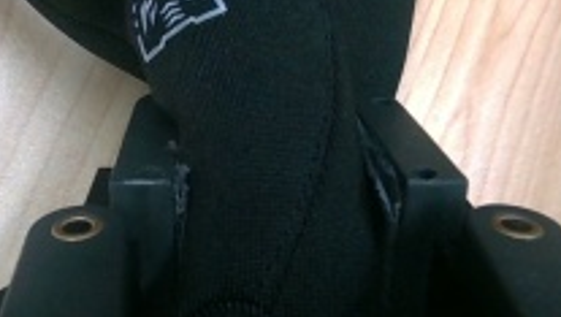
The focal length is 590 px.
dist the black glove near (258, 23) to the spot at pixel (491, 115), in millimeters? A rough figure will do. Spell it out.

Eighty-seven millimetres

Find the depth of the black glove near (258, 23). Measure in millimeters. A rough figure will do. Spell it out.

Eighty-eight millimetres

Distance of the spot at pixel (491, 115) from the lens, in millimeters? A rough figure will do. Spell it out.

One hundred fifty-four millimetres

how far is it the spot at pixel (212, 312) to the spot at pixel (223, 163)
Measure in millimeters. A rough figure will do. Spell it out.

Twenty-one millimetres

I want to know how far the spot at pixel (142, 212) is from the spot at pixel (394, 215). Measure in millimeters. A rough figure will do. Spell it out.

Thirty-four millimetres

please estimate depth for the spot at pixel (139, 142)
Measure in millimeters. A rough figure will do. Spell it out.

Eighty-seven millimetres

